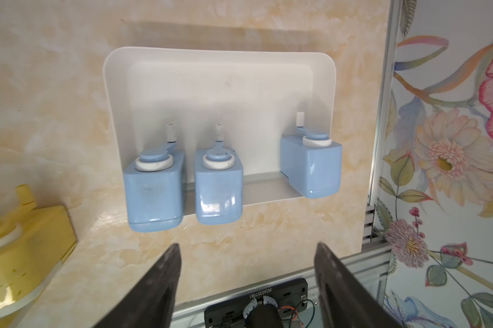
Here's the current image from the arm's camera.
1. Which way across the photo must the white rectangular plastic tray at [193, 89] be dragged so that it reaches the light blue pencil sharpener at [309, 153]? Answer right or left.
Right
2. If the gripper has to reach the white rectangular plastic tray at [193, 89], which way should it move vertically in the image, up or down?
Up
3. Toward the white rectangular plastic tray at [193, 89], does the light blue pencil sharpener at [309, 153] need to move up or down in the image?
Up
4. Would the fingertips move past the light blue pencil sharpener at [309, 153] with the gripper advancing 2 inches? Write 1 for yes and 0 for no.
0
